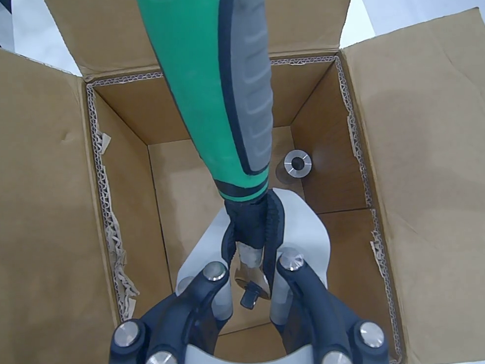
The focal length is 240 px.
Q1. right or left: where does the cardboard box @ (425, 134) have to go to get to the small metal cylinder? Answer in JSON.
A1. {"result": "left"}

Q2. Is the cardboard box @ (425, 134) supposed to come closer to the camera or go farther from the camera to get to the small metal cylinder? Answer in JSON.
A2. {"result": "farther"}

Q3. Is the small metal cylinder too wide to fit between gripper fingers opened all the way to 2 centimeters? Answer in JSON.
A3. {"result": true}

